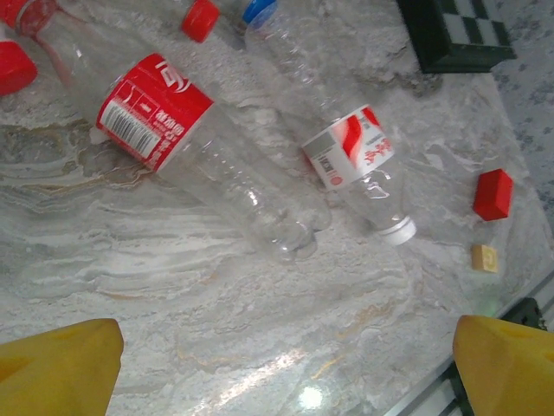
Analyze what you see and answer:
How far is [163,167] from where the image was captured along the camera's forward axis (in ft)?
0.69

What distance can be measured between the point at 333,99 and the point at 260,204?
0.355 feet

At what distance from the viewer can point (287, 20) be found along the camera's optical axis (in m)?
0.27

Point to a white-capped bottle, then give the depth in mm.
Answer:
[351,147], 269 mm

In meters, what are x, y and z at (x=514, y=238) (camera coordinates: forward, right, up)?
(0.471, 0.327, -0.042)

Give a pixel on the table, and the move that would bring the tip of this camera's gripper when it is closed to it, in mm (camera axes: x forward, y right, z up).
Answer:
(131, 277), offset (132, -101, -11)

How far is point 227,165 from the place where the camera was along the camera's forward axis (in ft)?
0.73

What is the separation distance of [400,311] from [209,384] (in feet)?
0.65

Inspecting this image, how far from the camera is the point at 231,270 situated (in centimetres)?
26.0

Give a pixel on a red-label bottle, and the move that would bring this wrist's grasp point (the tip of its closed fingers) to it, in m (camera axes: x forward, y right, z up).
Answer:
(157, 107), offset (0.101, -0.073, 0.093)

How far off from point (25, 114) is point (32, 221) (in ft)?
0.23

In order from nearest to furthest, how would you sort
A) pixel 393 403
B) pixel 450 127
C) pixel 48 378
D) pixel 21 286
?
pixel 48 378 < pixel 21 286 < pixel 393 403 < pixel 450 127

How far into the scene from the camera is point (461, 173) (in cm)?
44.0

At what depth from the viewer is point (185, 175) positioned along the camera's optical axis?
0.716ft

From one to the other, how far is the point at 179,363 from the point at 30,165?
0.16m

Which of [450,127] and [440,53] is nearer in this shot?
[440,53]

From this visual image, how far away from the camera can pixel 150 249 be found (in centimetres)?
23.4

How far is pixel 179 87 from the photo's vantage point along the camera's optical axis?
0.670 ft

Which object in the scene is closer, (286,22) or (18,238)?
(18,238)

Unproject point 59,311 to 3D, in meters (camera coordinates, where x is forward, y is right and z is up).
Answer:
(0.201, -0.133, -0.062)
